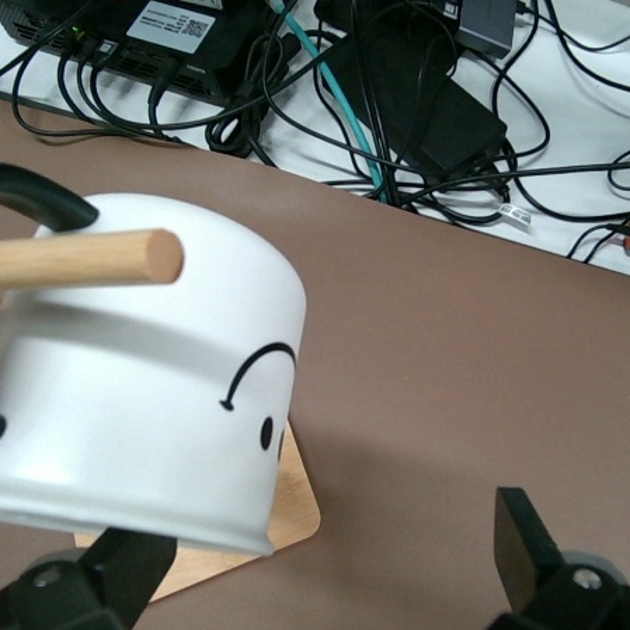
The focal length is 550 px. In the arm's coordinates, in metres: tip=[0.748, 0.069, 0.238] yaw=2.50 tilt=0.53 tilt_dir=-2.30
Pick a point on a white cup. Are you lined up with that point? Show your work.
White cup: at (142, 397)
Where the gripper would land: (342, 546)
Offset right in the picture ≈ -0.043 m
Offset up in the picture ≈ 0.021 m
Picture right, in the arm's axes = (cos(yaw), sin(yaw)) = (cos(2.50), sin(2.50)) = (-0.801, 0.598)
Picture up, in the arm's axes = (-sin(yaw), cos(yaw)) = (-0.598, -0.801)
Move = offset right × picture right + offset up × picture up = -0.043 × (-0.801, 0.598) + 0.021 × (-0.598, -0.801) = (0.022, -0.043) m
Goal = tip + move = (0.748, 0.069) + (0.022, -0.043) = (0.770, 0.026) m
Length of the move = √(0.022² + (-0.043)²) = 0.048 m
Lined up (within 0.02 m)? 0.048 ≥ 0.02, so no
